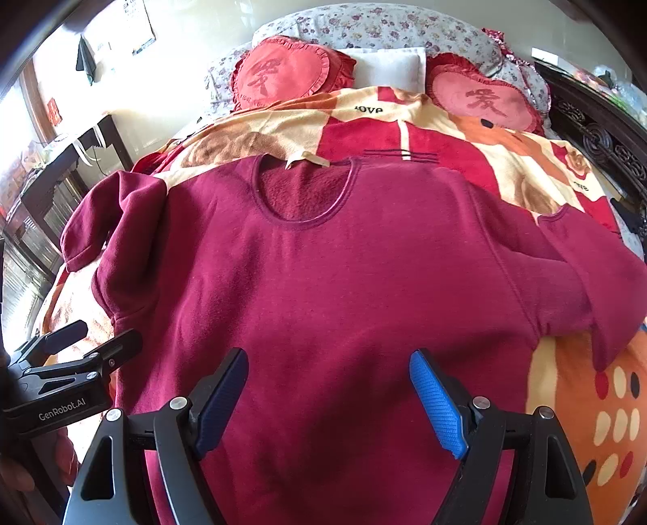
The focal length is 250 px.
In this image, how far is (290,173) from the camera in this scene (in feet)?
0.760

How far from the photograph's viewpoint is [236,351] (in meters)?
0.104

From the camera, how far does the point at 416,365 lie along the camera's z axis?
106 mm

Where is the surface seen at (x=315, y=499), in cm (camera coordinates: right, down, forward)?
(-0.6, 13.1, 11.1)

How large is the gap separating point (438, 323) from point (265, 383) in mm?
122

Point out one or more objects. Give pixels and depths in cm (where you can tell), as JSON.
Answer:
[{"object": "white pillow", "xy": [388, 65]}, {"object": "dark side table", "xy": [70, 159]}, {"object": "dark red long-sleeved sweatshirt", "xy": [324, 283], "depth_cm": 18.8}]

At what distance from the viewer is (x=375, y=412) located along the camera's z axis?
0.136m

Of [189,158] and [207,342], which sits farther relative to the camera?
[189,158]

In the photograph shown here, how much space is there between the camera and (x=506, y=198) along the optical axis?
0.253m

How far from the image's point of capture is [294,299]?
188 mm

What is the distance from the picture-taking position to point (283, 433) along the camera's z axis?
137mm

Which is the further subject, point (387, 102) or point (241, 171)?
point (387, 102)

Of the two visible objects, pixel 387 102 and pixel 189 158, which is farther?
pixel 387 102

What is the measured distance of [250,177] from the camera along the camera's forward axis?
0.778ft

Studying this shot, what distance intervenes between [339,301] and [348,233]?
0.057 meters

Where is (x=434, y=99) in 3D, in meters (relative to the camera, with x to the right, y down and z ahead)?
(0.335, -0.571, 0.549)

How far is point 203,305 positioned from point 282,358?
0.269ft

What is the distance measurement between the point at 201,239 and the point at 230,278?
66 mm
